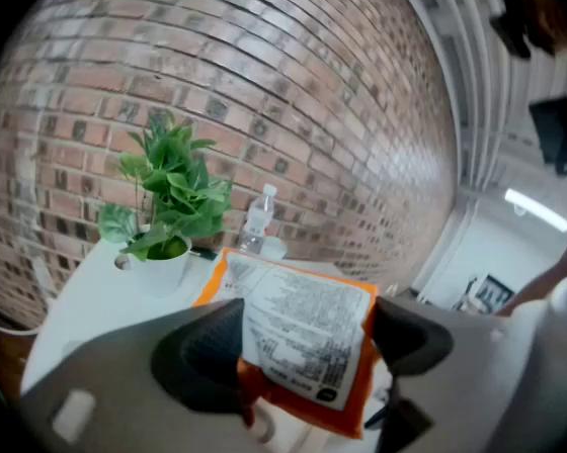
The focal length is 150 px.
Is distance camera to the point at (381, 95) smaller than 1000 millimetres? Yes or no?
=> yes
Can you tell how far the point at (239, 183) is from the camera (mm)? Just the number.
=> 372
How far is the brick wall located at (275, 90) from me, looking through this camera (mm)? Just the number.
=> 297
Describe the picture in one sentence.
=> A gripper holds an orange-edged packet with a printed white label above a white table, with a potted plant and a clear bottle in front of a brick wall.
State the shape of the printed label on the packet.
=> The label is roughly rectangular.
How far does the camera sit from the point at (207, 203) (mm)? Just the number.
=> 189
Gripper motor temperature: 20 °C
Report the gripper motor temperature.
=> 20 °C
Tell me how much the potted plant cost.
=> Can't tell from the photo.
